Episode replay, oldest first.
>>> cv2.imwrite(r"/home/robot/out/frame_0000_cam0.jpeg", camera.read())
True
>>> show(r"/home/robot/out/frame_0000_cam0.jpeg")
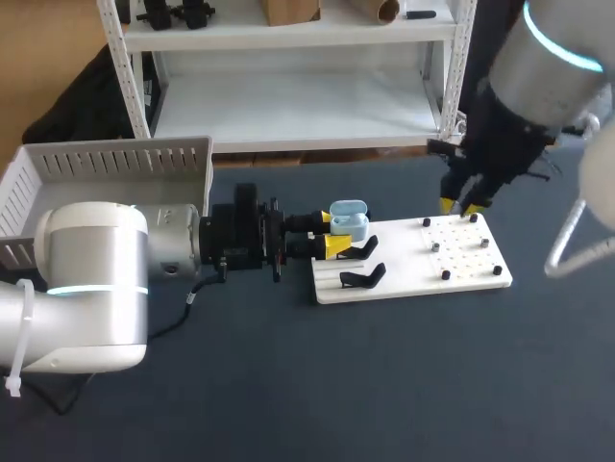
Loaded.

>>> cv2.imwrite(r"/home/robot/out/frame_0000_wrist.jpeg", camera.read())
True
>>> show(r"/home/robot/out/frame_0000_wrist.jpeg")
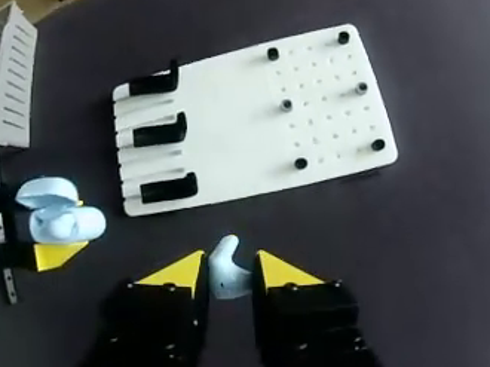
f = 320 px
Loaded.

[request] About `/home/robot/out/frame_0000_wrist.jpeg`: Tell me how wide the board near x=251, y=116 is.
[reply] Approx. 16.0 cm
